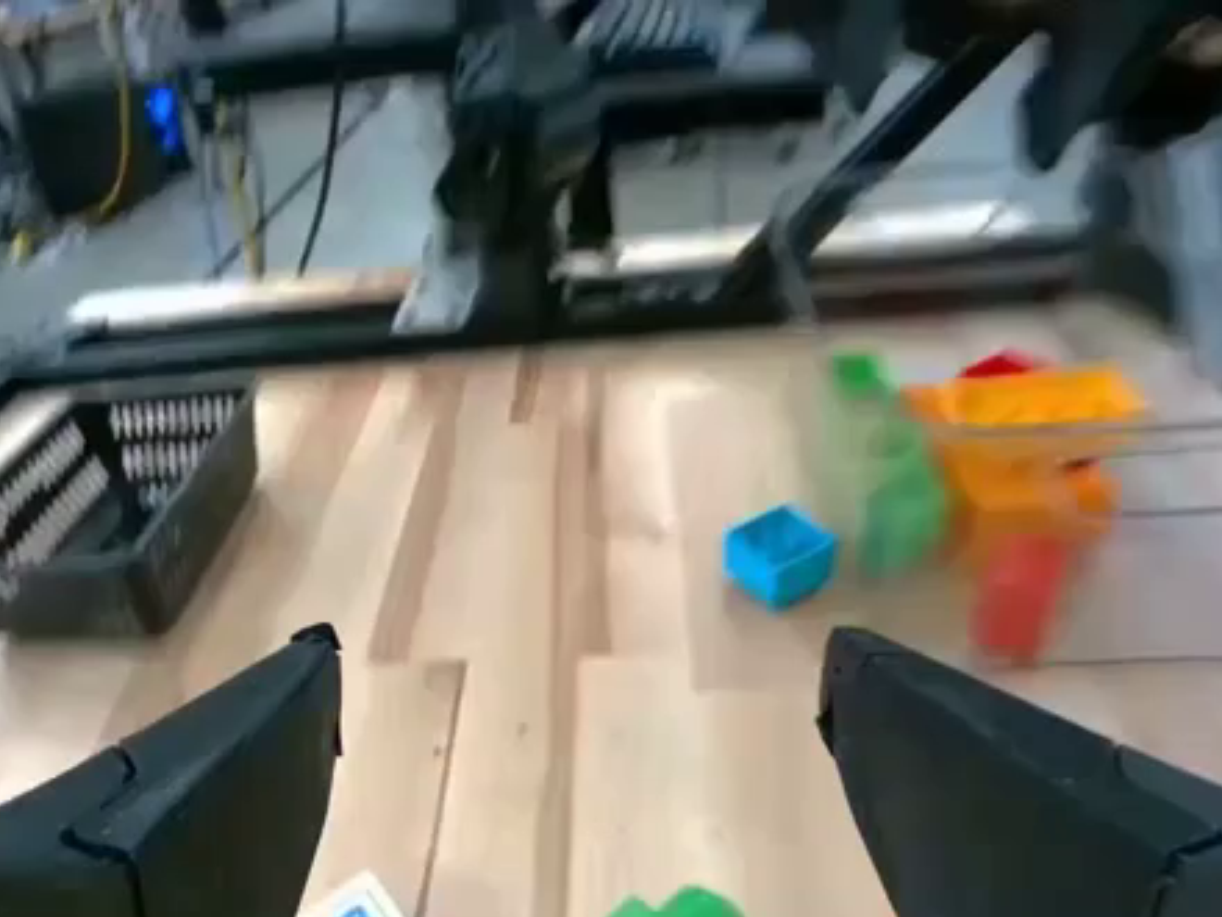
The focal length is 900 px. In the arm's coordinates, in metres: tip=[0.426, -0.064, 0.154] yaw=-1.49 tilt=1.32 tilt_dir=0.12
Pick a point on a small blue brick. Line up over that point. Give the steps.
Small blue brick: pixel (779, 557)
Spot straight below the gripper: below the image
Gap right in the image ≈ 0.077 m
Gap up in the image ≈ 0.202 m
Image right, in the arm's axes = (cos(yaw), sin(yaw)) = (cos(-1.49), sin(-1.49)) = (0.081, -0.997)
Image up, in the arm's axes = (-sin(yaw), cos(yaw)) = (0.997, 0.081)
Move = gap right * image right + gap up * image up = 0.077 * (0.081, -0.997) + 0.202 * (0.997, 0.081) = (0.208, -0.060) m
New position = tip + move = (0.426, -0.064) + (0.208, -0.060) = (0.634, -0.124) m
Distance to move = sqrt(0.208^2 + (-0.060)^2) = 0.216 m
Lined up before the move (within 0.02 m)? 0.216 >= 0.02, so no
